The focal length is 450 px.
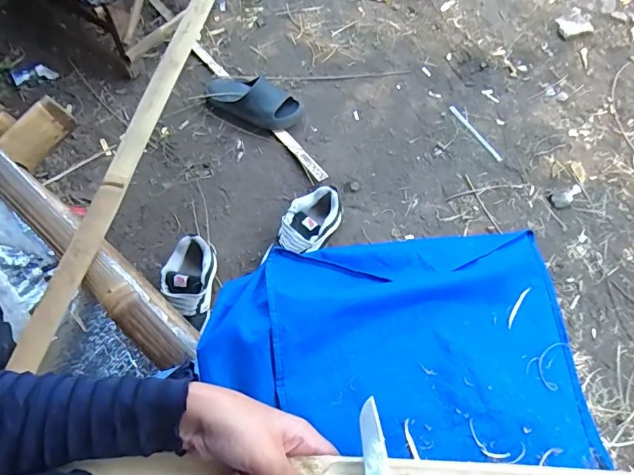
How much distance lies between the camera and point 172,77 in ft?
2.09

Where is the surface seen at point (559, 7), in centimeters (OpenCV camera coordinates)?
(76.9, -73.0, 141.5)

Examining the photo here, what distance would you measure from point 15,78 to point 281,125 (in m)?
0.78

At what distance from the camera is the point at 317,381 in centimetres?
39.8

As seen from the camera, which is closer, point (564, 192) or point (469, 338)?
point (469, 338)

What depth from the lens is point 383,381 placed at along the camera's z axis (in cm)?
41.8

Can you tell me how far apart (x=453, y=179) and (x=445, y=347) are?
864 mm

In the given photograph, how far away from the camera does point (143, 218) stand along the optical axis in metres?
1.18

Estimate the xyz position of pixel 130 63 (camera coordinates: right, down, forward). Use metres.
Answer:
(-0.540, -0.504, 1.292)

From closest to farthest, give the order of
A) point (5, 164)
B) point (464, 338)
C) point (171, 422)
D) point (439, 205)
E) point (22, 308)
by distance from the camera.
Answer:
point (171, 422) < point (464, 338) < point (22, 308) < point (5, 164) < point (439, 205)

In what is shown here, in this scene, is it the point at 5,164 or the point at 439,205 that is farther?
the point at 439,205

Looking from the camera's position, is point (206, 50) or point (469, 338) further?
point (206, 50)

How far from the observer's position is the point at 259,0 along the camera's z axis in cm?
149.3

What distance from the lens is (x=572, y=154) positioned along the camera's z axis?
1234mm

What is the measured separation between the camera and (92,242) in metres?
0.57

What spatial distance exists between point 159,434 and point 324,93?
1.16m

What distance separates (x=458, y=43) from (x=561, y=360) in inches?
46.79

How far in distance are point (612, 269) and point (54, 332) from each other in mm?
1207

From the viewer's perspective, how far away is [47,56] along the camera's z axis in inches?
54.39

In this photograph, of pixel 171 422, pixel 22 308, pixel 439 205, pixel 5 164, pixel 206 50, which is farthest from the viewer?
pixel 206 50

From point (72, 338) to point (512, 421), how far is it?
506 millimetres

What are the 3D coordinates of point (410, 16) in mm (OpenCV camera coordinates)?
(306, -726, 1468)

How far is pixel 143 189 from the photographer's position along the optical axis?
1.21 m
